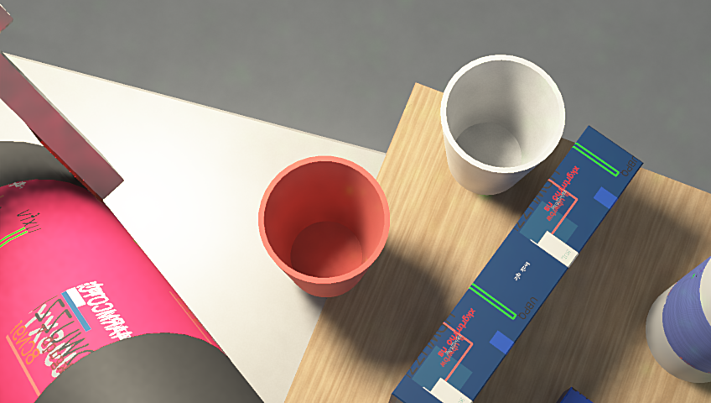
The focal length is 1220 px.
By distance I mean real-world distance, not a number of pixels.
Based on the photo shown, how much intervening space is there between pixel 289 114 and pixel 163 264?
739 millimetres

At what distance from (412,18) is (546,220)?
0.866 meters

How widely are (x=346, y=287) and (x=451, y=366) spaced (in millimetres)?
86

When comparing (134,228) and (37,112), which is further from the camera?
(134,228)

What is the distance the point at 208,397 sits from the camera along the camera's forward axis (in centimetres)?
33.6

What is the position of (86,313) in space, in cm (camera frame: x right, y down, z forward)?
(-8.1, 3.4, 36.9)

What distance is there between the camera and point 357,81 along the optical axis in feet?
4.833

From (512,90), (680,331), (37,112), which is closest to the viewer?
(37,112)

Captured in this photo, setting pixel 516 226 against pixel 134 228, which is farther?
pixel 134 228

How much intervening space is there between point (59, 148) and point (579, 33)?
1143 mm

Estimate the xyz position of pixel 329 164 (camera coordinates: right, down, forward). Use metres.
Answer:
(-0.014, -0.020, 0.661)

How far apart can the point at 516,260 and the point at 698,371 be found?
0.418 feet

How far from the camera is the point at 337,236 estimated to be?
2.421 feet

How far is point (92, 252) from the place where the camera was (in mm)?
401

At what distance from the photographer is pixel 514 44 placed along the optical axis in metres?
1.488

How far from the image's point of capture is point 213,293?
0.732 m

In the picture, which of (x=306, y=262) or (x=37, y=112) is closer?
(x=37, y=112)

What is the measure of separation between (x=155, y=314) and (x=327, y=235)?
1.208 ft

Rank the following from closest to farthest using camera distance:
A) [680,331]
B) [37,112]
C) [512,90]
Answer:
[37,112] → [680,331] → [512,90]

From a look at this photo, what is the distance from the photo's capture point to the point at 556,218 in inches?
26.08

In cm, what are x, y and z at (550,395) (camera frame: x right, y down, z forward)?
(11.5, 11.4, 71.8)

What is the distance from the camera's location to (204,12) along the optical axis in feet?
4.906

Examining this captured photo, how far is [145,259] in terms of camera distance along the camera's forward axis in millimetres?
418
